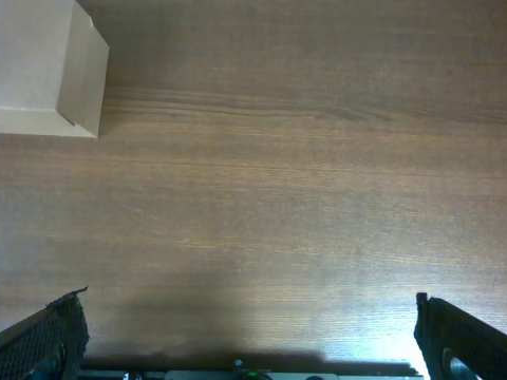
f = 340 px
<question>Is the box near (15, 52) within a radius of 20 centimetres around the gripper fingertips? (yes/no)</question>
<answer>No</answer>
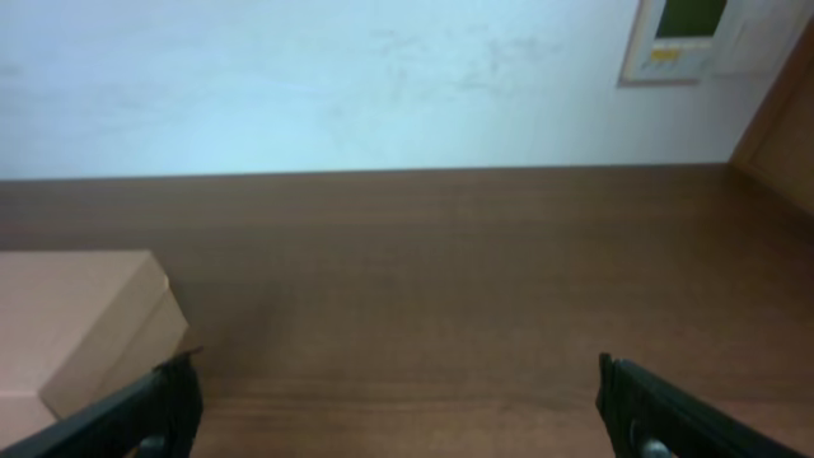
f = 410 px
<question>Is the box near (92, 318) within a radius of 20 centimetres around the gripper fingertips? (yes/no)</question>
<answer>No</answer>
